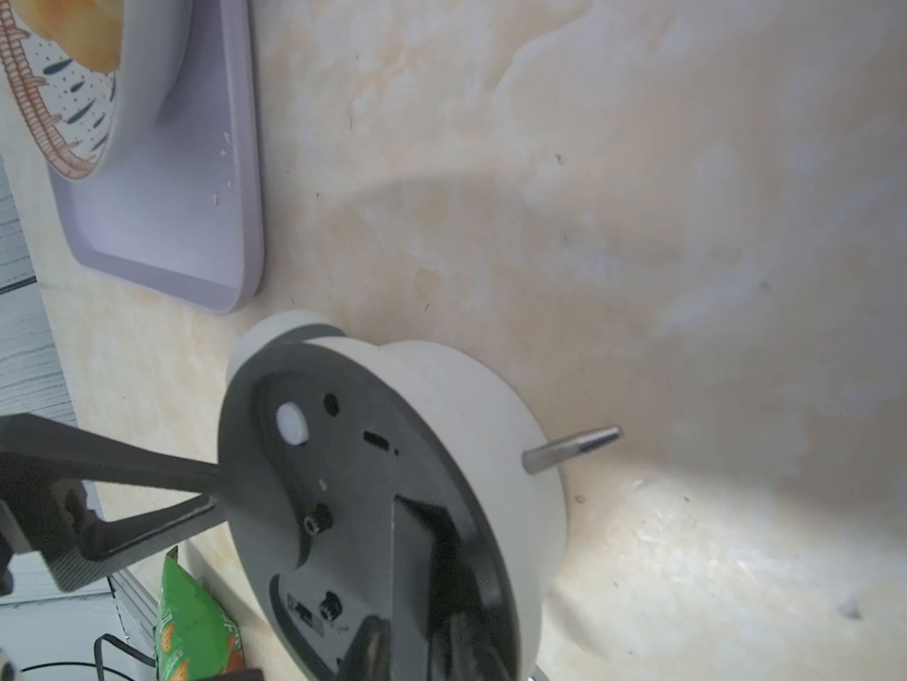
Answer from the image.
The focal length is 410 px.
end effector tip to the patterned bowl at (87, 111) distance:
28.6 cm
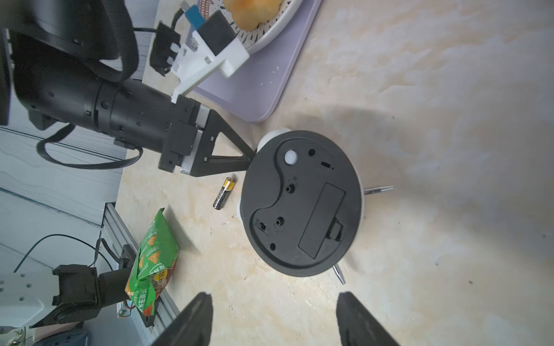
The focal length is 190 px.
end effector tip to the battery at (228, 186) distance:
20.0 cm
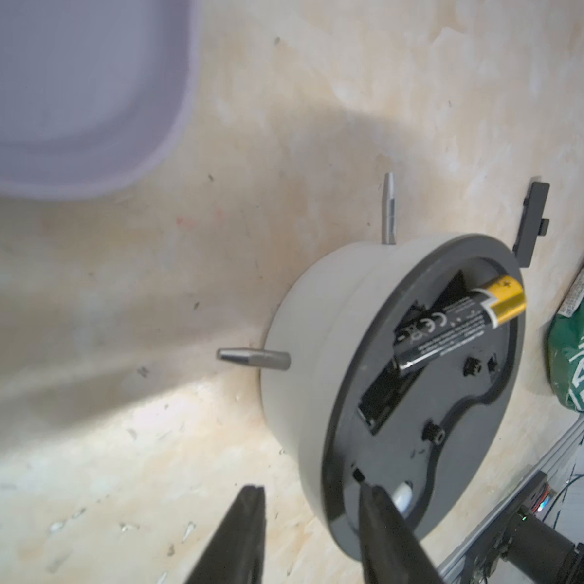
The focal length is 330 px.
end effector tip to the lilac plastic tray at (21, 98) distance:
11.2 cm
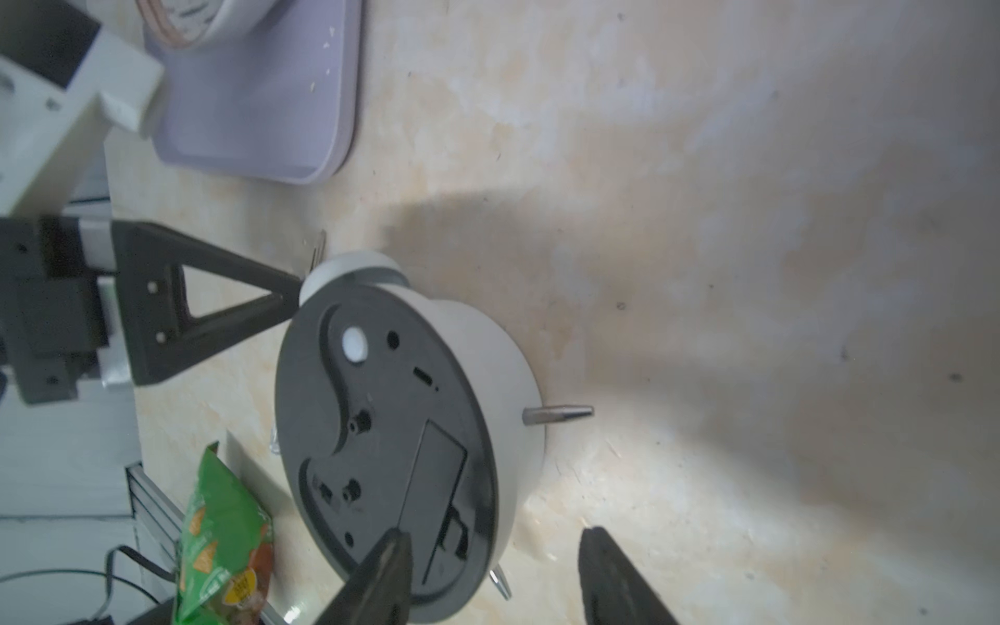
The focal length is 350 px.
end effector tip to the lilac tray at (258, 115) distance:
27.2 cm
